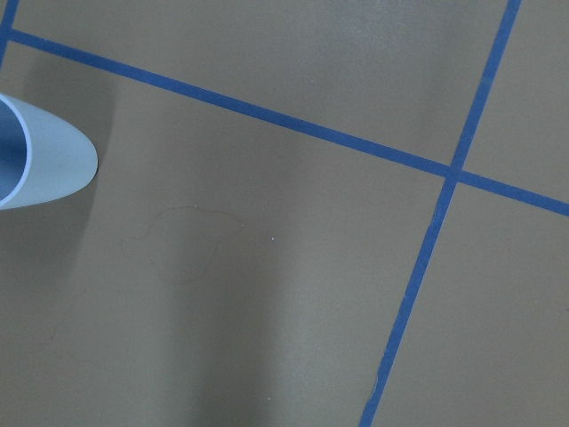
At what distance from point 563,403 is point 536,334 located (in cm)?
6.5

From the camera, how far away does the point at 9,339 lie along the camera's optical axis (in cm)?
36.9

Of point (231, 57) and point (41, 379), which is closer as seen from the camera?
point (231, 57)

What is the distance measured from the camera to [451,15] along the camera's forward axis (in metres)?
0.33

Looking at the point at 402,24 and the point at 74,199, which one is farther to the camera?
the point at 74,199

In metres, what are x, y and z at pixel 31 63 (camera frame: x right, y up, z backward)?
(-0.219, 0.129, -0.354)

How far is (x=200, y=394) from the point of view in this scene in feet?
1.19

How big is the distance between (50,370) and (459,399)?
362 mm

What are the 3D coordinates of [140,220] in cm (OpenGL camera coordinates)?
(-12.5, -0.7, -35.6)

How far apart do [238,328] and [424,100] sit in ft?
0.81

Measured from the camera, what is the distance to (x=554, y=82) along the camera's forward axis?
0.33 m

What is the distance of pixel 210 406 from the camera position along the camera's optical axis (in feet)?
1.19

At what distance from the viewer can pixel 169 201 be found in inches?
13.94

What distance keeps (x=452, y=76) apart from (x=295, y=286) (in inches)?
8.56

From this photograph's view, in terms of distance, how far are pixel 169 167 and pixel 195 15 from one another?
12.9 centimetres

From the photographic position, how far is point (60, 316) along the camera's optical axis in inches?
14.39

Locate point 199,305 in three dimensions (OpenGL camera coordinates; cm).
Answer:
(-7.4, -8.2, -35.8)

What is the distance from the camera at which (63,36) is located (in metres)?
0.35

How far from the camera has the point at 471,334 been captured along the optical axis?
346 millimetres

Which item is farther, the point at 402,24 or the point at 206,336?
the point at 206,336

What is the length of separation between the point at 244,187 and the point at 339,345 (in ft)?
0.52
